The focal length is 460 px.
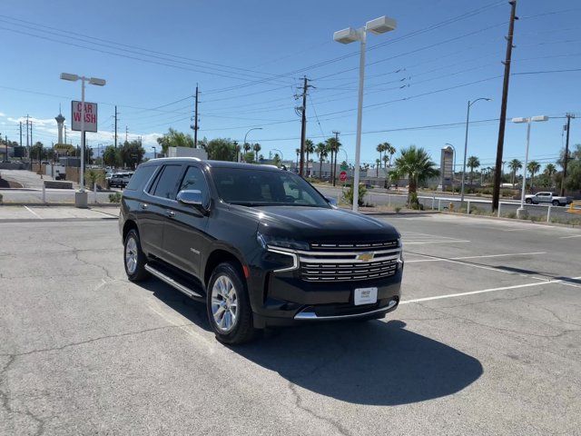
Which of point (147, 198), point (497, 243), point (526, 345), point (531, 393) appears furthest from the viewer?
point (497, 243)

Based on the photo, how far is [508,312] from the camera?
21.5 feet

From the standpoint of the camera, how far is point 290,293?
411cm

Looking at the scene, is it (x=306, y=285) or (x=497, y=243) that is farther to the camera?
(x=497, y=243)

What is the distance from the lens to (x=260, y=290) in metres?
4.18

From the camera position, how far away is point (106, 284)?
702 centimetres

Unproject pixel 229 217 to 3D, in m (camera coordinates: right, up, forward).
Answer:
(-0.63, 0.00, 4.74)

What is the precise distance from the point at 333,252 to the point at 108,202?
23920 millimetres

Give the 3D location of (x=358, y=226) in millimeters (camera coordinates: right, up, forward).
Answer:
(664, -85, 4535)

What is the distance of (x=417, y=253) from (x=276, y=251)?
28.2ft

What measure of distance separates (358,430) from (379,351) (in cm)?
164

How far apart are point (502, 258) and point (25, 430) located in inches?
454

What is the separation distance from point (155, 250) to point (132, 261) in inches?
45.2

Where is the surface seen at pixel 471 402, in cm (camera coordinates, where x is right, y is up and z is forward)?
(145, -148, 371)

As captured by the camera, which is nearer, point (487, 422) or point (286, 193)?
point (487, 422)

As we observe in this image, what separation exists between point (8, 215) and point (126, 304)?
44.0ft

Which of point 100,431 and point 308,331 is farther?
point 308,331

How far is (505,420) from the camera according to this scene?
3.45m

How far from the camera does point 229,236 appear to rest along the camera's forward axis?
15.0ft

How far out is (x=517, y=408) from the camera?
365 centimetres

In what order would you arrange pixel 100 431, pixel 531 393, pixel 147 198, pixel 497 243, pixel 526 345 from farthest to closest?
pixel 497 243
pixel 147 198
pixel 526 345
pixel 531 393
pixel 100 431

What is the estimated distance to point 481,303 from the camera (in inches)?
276

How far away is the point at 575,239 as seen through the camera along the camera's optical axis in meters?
18.3
